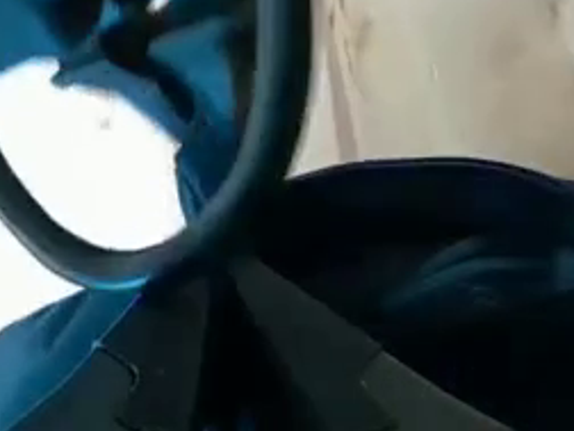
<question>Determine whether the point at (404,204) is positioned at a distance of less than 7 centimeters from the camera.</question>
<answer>No</answer>
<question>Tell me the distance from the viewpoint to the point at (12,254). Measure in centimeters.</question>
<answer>54.2 centimeters</answer>
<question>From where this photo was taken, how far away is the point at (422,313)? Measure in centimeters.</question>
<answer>14.0 centimeters</answer>
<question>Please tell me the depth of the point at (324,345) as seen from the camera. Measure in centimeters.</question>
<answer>7.8 centimeters</answer>
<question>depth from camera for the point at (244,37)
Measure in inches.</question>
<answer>8.7 inches</answer>
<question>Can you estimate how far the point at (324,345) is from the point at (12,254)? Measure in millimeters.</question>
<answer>512 millimeters</answer>
